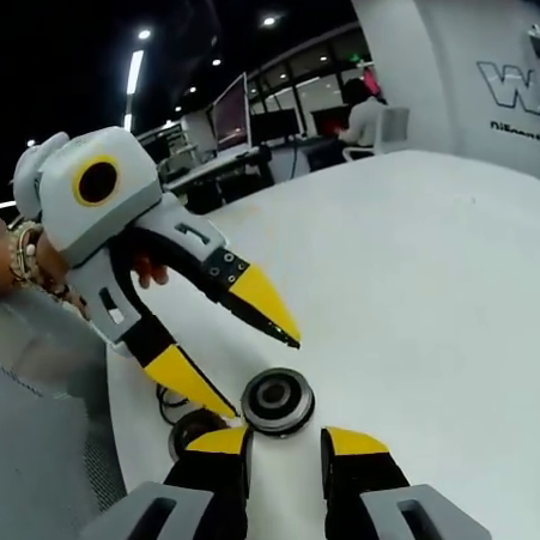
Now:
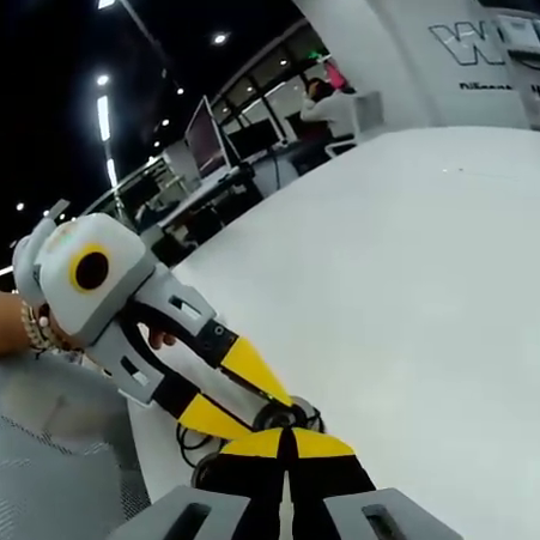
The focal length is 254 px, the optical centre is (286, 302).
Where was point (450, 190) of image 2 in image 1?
[460, 216]
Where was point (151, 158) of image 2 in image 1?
[169, 122]
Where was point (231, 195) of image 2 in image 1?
[241, 175]
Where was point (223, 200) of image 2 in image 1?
[231, 178]
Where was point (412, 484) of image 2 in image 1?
hidden
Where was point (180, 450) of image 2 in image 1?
[158, 407]
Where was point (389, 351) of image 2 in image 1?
[384, 344]
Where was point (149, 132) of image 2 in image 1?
[178, 94]
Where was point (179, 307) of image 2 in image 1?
moved
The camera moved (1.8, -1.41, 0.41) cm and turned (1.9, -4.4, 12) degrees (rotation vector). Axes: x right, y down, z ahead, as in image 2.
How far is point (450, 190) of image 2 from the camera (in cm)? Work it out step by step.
Match in image 1: (460, 216)
Lens distortion: too large to triangulate
Depth ~ 27.8 cm
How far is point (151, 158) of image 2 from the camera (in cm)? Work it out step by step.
Match in image 1: (169, 122)
Lens distortion: too large to triangulate
Depth ~ 419.5 cm
